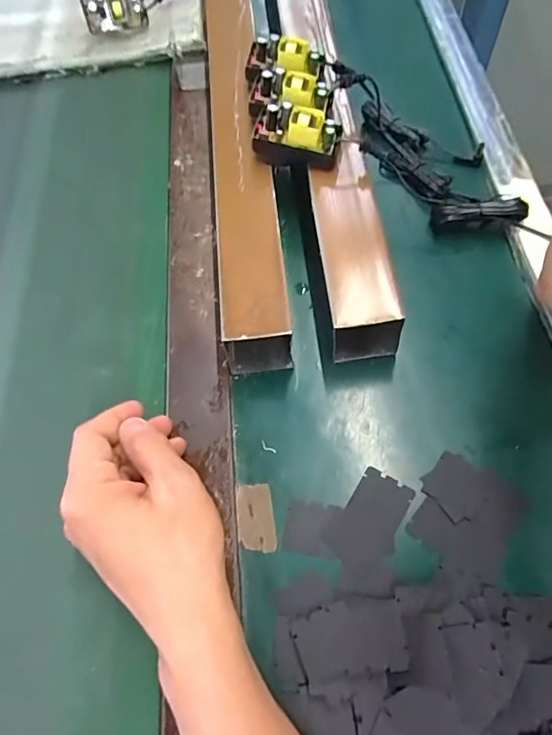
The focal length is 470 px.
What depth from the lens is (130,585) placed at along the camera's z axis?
0.243 m

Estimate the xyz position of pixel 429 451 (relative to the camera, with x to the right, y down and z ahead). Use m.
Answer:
(0.109, 0.060, 0.330)

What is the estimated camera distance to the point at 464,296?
0.401 meters

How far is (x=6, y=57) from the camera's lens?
23.10 inches

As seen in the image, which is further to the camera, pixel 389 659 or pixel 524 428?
pixel 524 428

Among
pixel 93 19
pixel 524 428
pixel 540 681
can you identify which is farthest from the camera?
pixel 93 19

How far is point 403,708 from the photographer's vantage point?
0.245 m

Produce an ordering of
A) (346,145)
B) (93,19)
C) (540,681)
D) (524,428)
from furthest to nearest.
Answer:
(93,19) → (346,145) → (524,428) → (540,681)

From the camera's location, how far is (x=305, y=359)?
14.78 inches

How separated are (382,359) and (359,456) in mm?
82

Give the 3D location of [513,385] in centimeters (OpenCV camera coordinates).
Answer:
(17.9, 1.4, 35.4)

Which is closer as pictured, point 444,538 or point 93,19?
point 444,538

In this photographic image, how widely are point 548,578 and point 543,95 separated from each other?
3.004 ft

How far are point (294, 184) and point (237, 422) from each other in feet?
0.702

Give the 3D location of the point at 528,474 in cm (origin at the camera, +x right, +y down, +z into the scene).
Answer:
(17.4, 7.4, 31.9)

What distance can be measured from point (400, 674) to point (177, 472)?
0.554ft

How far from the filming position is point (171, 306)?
0.404m

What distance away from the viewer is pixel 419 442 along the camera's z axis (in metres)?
0.334

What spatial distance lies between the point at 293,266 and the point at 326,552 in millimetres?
243

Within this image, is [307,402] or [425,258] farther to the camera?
[425,258]

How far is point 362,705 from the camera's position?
0.822ft

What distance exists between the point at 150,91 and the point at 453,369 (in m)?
0.465

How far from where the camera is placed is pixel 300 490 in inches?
12.79
